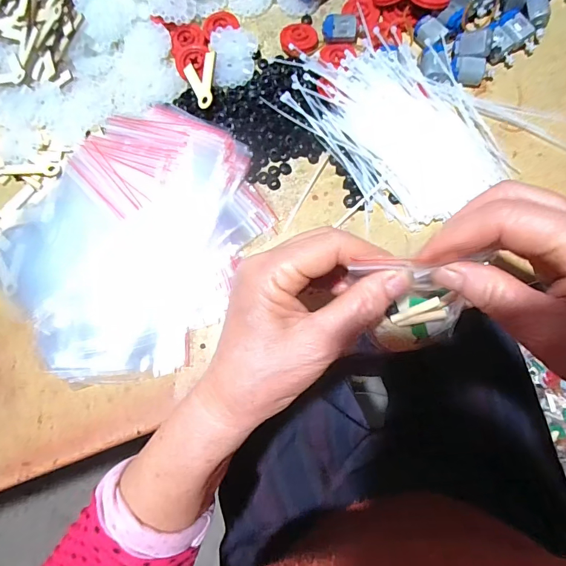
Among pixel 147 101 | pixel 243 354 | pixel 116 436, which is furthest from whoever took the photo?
pixel 147 101

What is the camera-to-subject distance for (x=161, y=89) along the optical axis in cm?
34.1

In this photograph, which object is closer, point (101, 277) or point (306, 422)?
point (101, 277)

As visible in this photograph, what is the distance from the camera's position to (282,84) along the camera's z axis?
0.323 meters

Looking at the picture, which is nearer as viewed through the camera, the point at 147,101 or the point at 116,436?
the point at 116,436

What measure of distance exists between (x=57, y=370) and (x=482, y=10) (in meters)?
0.449

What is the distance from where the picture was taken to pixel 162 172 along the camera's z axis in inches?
12.46

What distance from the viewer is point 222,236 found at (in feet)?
1.033

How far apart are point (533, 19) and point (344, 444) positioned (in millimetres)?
416

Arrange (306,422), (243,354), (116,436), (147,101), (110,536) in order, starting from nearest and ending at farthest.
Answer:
(243,354)
(110,536)
(116,436)
(147,101)
(306,422)

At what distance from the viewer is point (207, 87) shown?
32.6cm

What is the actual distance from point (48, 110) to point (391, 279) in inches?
13.11

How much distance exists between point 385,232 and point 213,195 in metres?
0.141

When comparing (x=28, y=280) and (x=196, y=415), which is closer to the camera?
(x=196, y=415)

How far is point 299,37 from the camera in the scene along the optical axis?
0.340 meters

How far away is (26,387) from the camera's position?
31.4 centimetres

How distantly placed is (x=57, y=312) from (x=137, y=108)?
0.606 feet

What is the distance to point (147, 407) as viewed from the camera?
0.301 meters

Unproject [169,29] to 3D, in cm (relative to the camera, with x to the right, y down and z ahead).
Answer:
(-10.0, -22.3, 34.6)

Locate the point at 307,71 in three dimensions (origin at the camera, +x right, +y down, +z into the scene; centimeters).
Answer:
(1.9, -16.6, 30.7)

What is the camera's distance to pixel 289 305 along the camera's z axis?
200mm

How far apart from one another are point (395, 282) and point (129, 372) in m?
0.218

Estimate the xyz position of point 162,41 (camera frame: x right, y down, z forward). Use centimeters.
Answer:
(-10.6, -21.2, 34.6)
